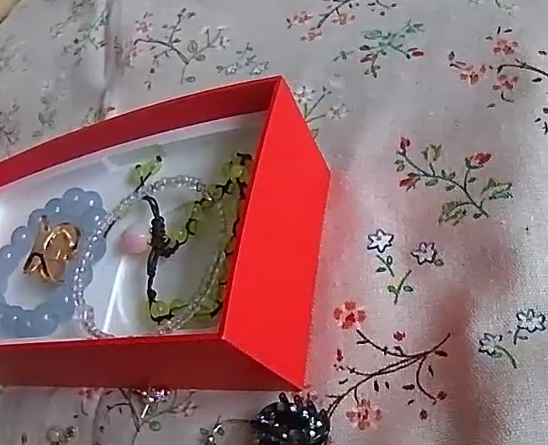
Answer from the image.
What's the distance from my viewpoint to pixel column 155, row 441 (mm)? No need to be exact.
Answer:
From the viewpoint of this photo, pixel column 155, row 441 is 185mm away.
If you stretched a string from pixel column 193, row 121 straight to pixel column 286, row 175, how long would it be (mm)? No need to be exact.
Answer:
The 3D distance between pixel column 193, row 121 and pixel column 286, row 175 comes to 51mm.
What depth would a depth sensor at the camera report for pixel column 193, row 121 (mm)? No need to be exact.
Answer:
Measured from the camera, pixel column 193, row 121 is 201mm away.
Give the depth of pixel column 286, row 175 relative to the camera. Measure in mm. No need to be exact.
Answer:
Seen from the camera, pixel column 286, row 175 lies at a depth of 175mm.
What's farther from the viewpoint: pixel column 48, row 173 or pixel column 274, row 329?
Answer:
Of pixel column 48, row 173 and pixel column 274, row 329, the one farther from the camera is pixel column 48, row 173.
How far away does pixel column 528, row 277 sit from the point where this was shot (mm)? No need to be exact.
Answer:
From the viewpoint of this photo, pixel column 528, row 277 is 155mm away.
